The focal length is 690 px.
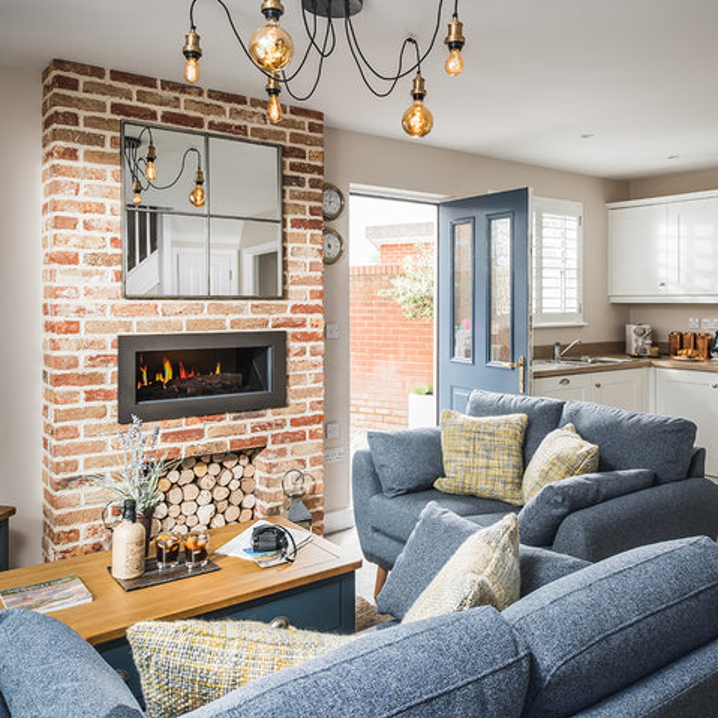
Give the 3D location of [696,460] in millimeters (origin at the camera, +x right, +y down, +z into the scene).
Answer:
(1437, 435, 2909)

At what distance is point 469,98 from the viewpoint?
366 cm

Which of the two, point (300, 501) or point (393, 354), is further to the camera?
point (393, 354)

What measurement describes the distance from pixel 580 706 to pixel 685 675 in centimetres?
23

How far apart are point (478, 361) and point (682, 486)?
2.09 metres

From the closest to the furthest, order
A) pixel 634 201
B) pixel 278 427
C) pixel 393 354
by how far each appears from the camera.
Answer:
pixel 278 427 → pixel 634 201 → pixel 393 354

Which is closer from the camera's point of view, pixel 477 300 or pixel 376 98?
pixel 376 98

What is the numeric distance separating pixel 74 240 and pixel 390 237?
4.55m

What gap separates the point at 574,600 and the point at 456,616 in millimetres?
241

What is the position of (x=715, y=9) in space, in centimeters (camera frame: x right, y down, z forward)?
(133, -130, 258)

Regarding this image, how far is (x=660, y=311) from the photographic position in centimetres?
605

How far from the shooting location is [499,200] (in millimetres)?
4488

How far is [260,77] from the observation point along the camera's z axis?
3.39 m

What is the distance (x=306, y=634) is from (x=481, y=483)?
80.1 inches

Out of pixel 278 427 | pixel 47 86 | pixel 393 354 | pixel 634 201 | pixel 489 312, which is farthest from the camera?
pixel 393 354

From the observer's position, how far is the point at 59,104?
317cm

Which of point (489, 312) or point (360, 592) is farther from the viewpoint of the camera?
point (489, 312)

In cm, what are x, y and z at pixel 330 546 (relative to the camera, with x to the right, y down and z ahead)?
(-11, 70, 259)

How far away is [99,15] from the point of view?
8.74ft

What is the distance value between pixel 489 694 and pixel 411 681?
0.44 ft

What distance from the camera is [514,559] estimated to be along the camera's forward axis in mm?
1540

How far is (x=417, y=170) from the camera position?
15.6 ft

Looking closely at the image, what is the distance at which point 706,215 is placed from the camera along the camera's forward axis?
529 centimetres
